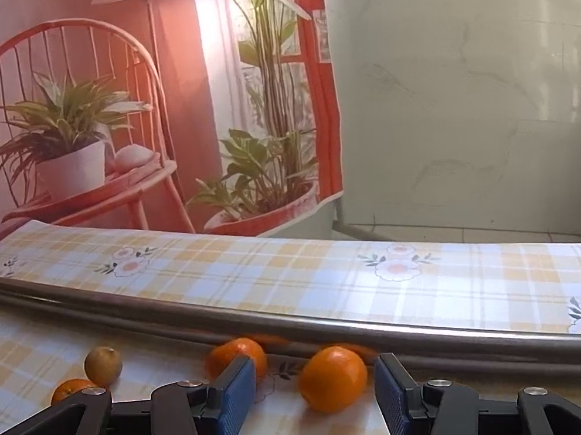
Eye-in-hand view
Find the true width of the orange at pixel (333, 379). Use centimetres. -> ~4.0 cm.
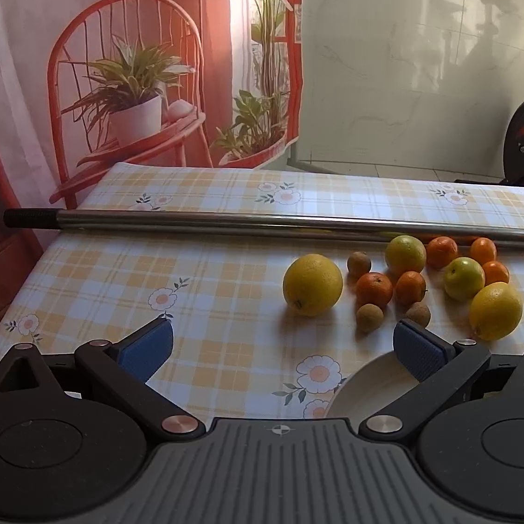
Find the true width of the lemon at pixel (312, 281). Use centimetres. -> ~5.8 cm.
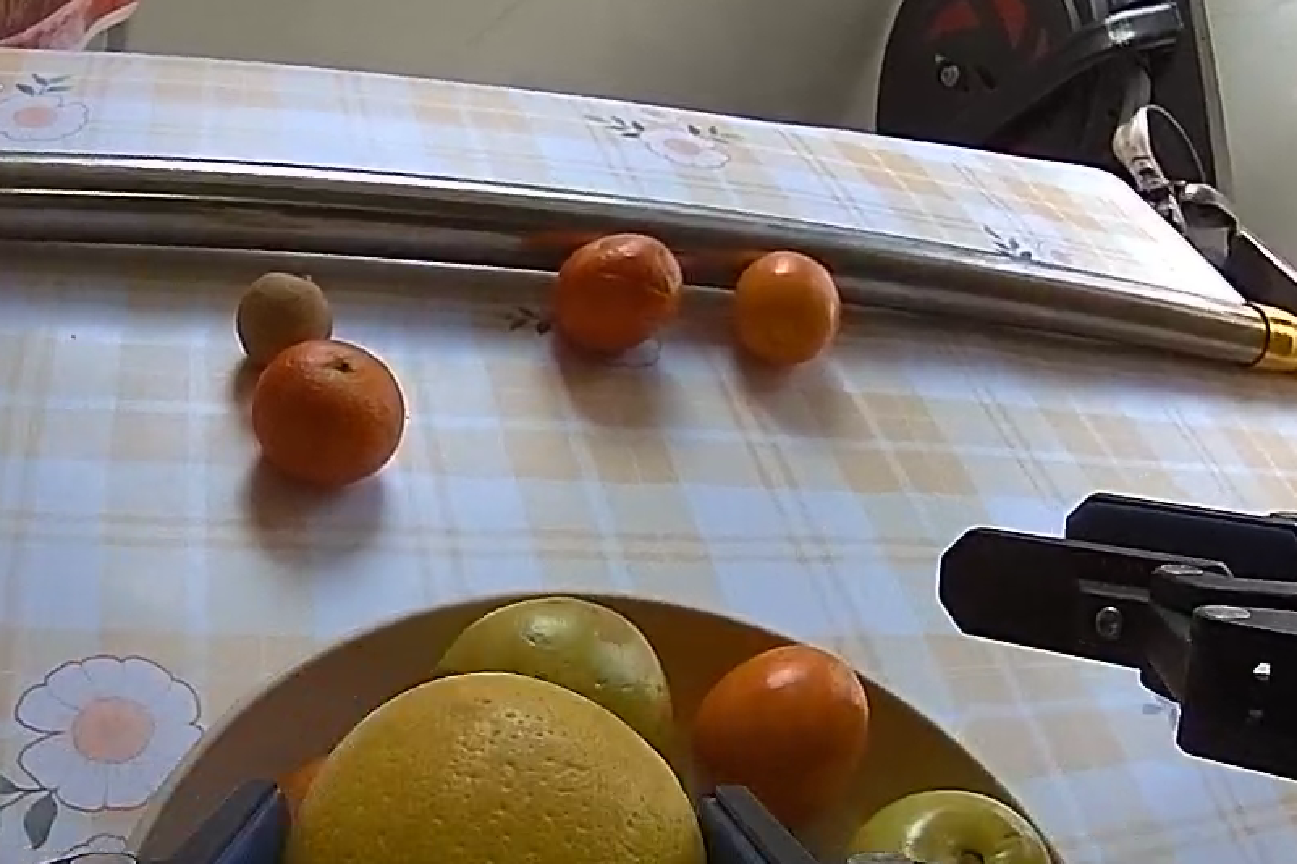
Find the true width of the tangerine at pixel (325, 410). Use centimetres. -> ~3.7 cm.
